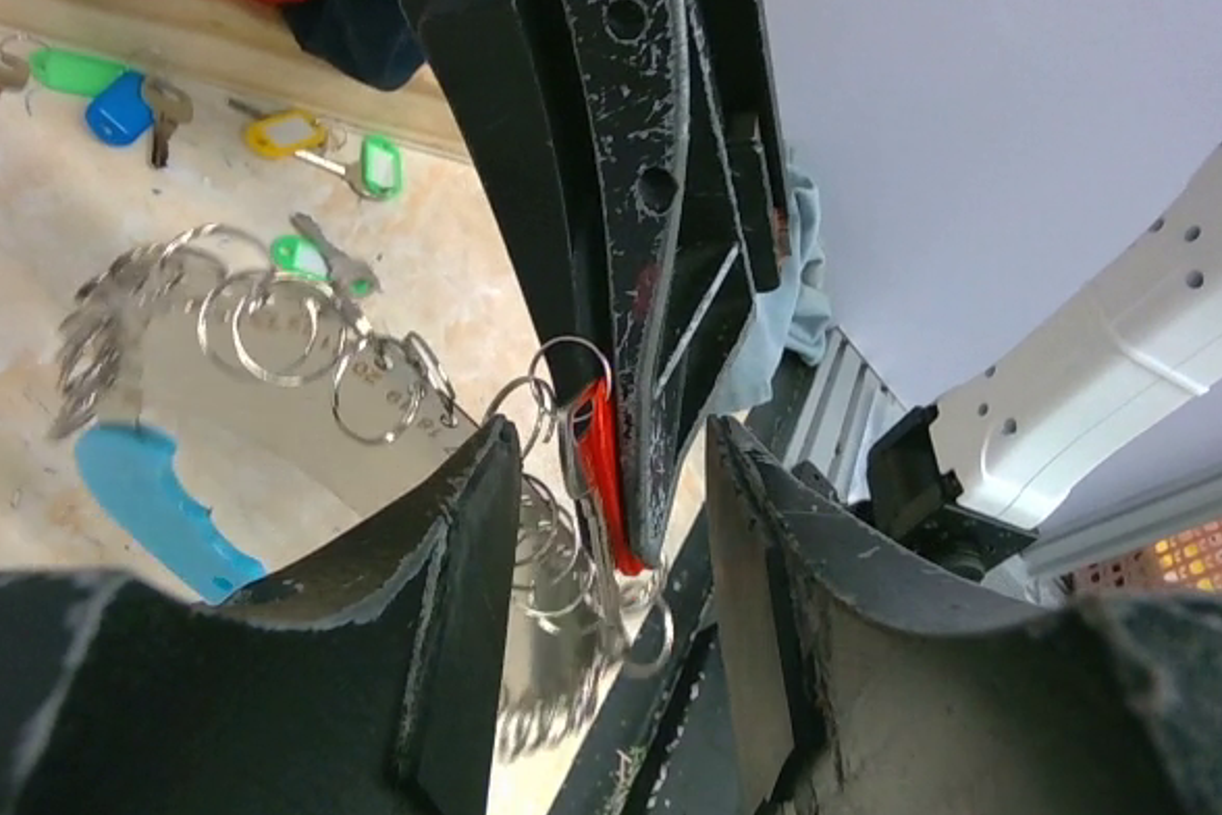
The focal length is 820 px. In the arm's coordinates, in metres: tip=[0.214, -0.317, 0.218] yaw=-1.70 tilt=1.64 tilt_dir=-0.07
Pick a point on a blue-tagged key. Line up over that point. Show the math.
Blue-tagged key: at (121, 117)
Going straight down, the gripper lands at: (224, 736)
Error right in the image ≈ -0.132 m
Error up in the image ≈ 0.222 m
Image right, in the arm's axes = (cos(yaw), sin(yaw)) = (cos(-1.70), sin(-1.70)) = (-0.129, -0.992)
Image up, in the arm's axes = (-sin(yaw), cos(yaw)) = (0.992, -0.129)
Move = error right × image right + error up × image up = -0.132 × (-0.129, -0.992) + 0.222 × (0.992, -0.129) = (0.237, 0.102) m
Goal = tip + move = (0.214, -0.317) + (0.237, 0.102) = (0.451, -0.215) m
Length of the move = √(0.237² + 0.102²) = 0.258 m
Lined up already (within 0.02 m)? 0.258 ≥ 0.02, so no
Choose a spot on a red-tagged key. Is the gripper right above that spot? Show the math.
Red-tagged key: at (595, 418)
Going straight down, the gripper lands at: (224, 736)
Error right in the image ≈ 0.004 m
Error up in the image ≈ 0.013 m
Image right, in the arm's axes = (cos(yaw), sin(yaw)) = (cos(-1.70), sin(-1.70)) = (-0.129, -0.992)
Image up, in the arm's axes = (-sin(yaw), cos(yaw)) = (0.992, -0.129)
Move = error right × image right + error up × image up = 0.004 × (-0.129, -0.992) + 0.013 × (0.992, -0.129) = (0.012, -0.006) m
Goal = tip + move = (0.214, -0.317) + (0.012, -0.006) = (0.226, -0.323) m
Length of the move = √(0.012² + (-0.006)²) = 0.013 m
Lined up (within 0.02 m)? 0.013 < 0.02, so yes
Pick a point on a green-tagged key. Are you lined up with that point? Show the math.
Green-tagged key: at (69, 71)
Going straight down, the gripper lands at: (224, 736)
Error right in the image ≈ -0.158 m
Error up in the image ≈ 0.233 m
Image right, in the arm's axes = (cos(yaw), sin(yaw)) = (cos(-1.70), sin(-1.70)) = (-0.129, -0.992)
Image up, in the arm's axes = (-sin(yaw), cos(yaw)) = (0.992, -0.129)
Move = error right × image right + error up × image up = -0.158 × (-0.129, -0.992) + 0.233 × (0.992, -0.129) = (0.252, 0.127) m
Goal = tip + move = (0.214, -0.317) + (0.252, 0.127) = (0.466, -0.190) m
Length of the move = √(0.252² + 0.127²) = 0.282 m
Lined up (within 0.02 m)? 0.282 ≥ 0.02, so no
